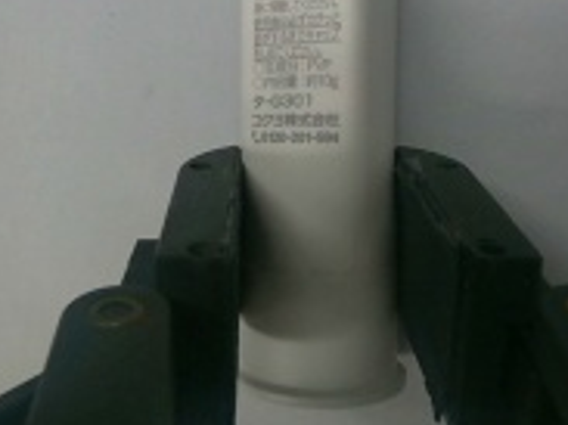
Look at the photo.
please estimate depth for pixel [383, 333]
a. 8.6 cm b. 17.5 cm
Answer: a
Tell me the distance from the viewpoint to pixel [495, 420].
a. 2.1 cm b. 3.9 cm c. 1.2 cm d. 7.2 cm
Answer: d
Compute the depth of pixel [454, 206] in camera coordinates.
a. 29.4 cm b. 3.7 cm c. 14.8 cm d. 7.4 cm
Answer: d
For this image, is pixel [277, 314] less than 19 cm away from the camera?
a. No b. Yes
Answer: b
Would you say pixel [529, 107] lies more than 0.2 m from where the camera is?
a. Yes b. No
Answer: b
